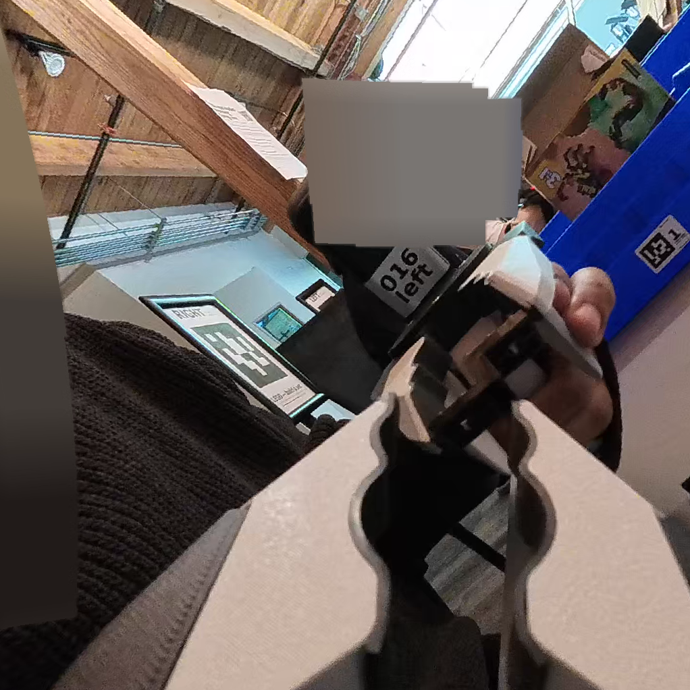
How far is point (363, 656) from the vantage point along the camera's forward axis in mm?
64

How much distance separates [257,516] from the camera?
0.09 meters

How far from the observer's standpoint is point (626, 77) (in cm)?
53.6

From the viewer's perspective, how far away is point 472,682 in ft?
0.85

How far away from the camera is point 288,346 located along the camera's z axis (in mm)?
1554

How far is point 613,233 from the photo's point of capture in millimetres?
460

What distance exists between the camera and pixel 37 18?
2.25 meters

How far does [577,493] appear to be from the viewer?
8.8cm
